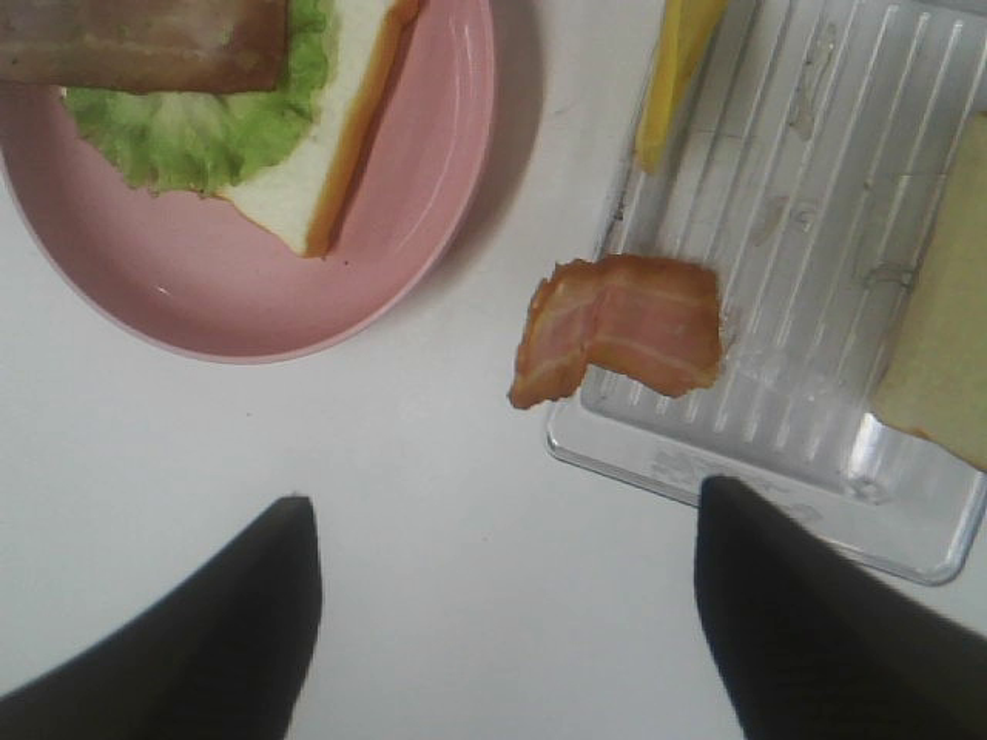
end effector to the pink-brown bacon slice @ <639, 316> axial ... 16.6 centimetres
L/R of the pink-brown bacon slice @ <639, 316> w.r.t. gripper ... Right
the plate @ <173, 265> horizontal side vs hand ... Left
the plate @ <173, 265> approach depth from the gripper tips ... 21.8 centimetres
